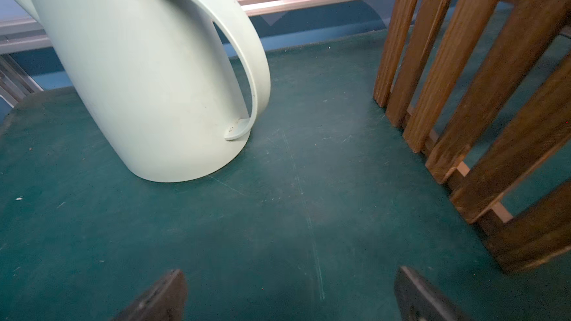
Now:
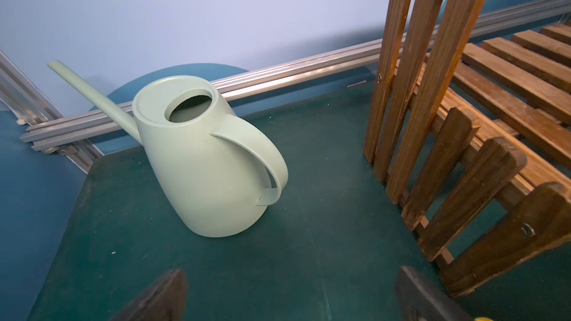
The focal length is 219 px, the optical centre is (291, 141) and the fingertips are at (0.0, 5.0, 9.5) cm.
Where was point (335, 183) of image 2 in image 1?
[336, 126]
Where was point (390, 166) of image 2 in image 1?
[413, 98]
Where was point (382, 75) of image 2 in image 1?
out of view
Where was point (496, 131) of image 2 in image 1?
out of view
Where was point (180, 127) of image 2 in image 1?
out of view
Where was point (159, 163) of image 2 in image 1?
[56, 30]
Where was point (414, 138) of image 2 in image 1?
[470, 20]
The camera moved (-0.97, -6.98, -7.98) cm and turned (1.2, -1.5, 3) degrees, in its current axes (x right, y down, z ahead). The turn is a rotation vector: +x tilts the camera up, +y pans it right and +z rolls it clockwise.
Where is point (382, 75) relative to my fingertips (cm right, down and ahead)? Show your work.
In image 1: out of view, so can't triangulate
Depth ≈ 24.2 cm
Right of the camera ≈ 10.1 cm
Down from the camera ≈ -6.9 cm
From the fingertips = (right, down, depth) - fingertips = (10.1, -6.9, 24.2) - (0.0, 5.0, 9.5) = (10.1, -11.9, 14.7) cm
Is that point where the fingertips would close? no
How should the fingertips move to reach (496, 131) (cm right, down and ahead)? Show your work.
In image 1: out of view, so can't triangulate
Depth ≈ 16.3 cm
Right of the camera = (x - centre x) · depth / focal length = (496 - 291) · 16.3 / 219 = 15.3 cm
Down from the camera = (y - centre y) · depth / focal length = (131 - 141) · 16.3 / 219 = -0.7 cm
From the fingertips = (right, down, depth) - fingertips = (15.3, -0.7, 16.3) - (0.0, 5.0, 9.5) = (15.3, -5.7, 6.8) cm
Is that point where the fingertips would close? no
